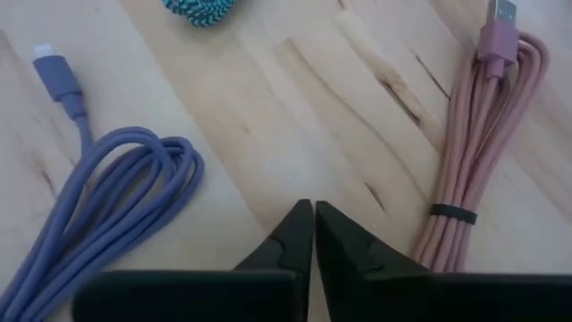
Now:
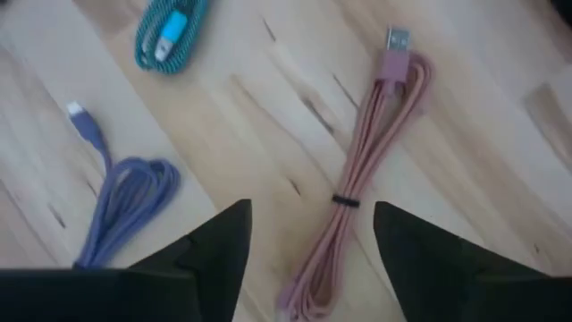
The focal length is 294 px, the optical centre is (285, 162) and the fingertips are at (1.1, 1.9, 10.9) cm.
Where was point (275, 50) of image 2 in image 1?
[344, 18]
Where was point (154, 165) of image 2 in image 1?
[167, 144]
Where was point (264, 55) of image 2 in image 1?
[329, 21]
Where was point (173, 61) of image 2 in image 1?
[214, 6]
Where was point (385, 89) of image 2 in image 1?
[491, 71]
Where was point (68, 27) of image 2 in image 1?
out of view
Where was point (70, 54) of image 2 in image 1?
out of view
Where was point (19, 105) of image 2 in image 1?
out of view
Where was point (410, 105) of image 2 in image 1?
[529, 92]
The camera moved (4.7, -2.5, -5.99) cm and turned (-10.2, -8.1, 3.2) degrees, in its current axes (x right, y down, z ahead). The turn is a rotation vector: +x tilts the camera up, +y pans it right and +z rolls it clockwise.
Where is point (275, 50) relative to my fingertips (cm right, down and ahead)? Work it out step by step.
Match in image 1: (344, 18)
Lens distortion: small
With the camera's turn undone = (344, 18) rotated by (10.2, 8.1, -3.2) degrees = (388, -67)
Disparity in y = -67 − 50 = -117 px
Pixels from centre = -67 − 162 = -229 px
Depth = (focal length × move down − pixels from centre × move ahead) / disparity = (294 × (-2.5) − (-229) × (-5.99)) / (-117) = (-735 − 1371.71) / (-117) = -2106.71 / (-117) = 18.0 cm
Right of the camera = (x − centre x) × depth / focal length = (275 − 285) × 18.0 / 294 = -0.6 cm
Down from the camera = (y − centre y) × depth / focal length = (50 − 162) × 18.0 / 294 = -6.9 cm
Offset = (right, down, depth) − fingertips = (-0.6, -6.9, 18.0) − (1.1, 1.9, 10.9) = (-1.7, -8.8, 7.1) cm
Between the fingers? no
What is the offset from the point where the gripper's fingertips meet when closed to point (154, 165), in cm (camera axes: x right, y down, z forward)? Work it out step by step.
Match in image 1: (167, 144)
Lens distortion: small
With the camera's turn undone = (167, 144) rotated by (10.2, 8.1, -3.2) degrees = (209, 98)
Disparity in y = 98 − 165 = -67 px
Pixels from centre = 98 − 162 = -64 px
Depth = (focal length × move down − pixels from centre × move ahead) / disparity = (294 × (-2.5) − (-64) × (-5.99)) / (-67) = (-735 − 383.36) / (-67) = -1118.36 / (-67) = 16.7 cm
Right of the camera = (x − centre x) × depth / focal length = (154 − 285) × 16.7 / 294 = -7.4 cm
Down from the camera = (y − centre y) × depth / focal length = (165 − 162) × 16.7 / 294 = 0.2 cm
Offset = (right, down, depth) − fingertips = (-7.4, 0.2, 16.7) − (1.1, 1.9, 10.9) = (-8.5, -1.7, 5.8) cm
Between the fingers? no
